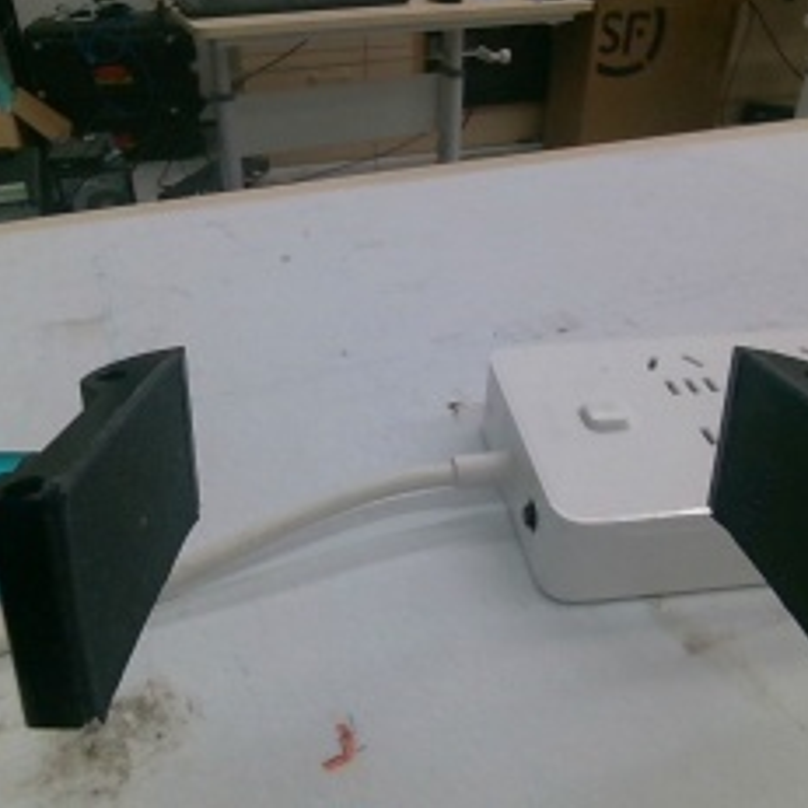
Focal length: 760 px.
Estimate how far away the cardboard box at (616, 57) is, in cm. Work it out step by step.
Physical size ≈ 58.3 cm
Edge pixels: (554, 57), (725, 57)
Size in the image = 725 - 554 = 171 px
Depth = focal length * physical size / size in the image = 760 * 58.3 / 171 = 259.1 cm
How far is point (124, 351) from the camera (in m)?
0.32
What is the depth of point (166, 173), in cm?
256.6
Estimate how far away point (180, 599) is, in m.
0.21
